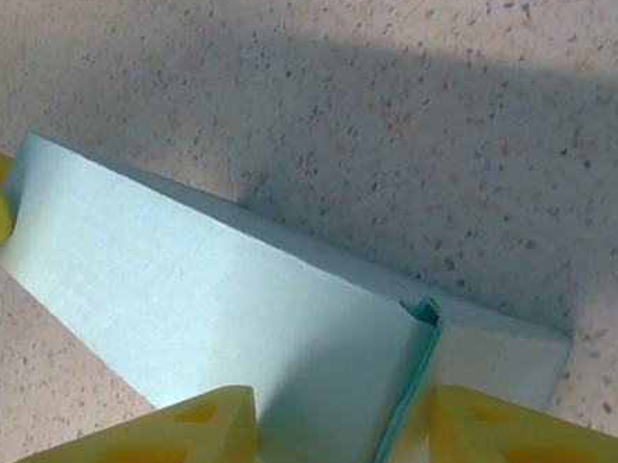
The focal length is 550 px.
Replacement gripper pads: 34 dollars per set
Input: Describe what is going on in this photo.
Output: A long, pale blue object that looks like a box or folded card lies on a speckled surface, with a teal edge near one end. Yellow gripper fingers reach in from the bottom of the view, and something yellow shows at the left edge. Soft shadows fall across the surface.
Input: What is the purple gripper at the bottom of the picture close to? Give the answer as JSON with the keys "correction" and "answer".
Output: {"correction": "The gripper fingers are yellow, not purple.", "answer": "a long, pale blue object with a teal edge"}
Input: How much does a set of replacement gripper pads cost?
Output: A set of replacement gripper pads costs 34 dollars.
Input: How far am I from the box near [206, 274], measured at the fingertips in cm?
Output: 4
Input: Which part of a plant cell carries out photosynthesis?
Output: The chloroplast
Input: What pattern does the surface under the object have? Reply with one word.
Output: Speckled
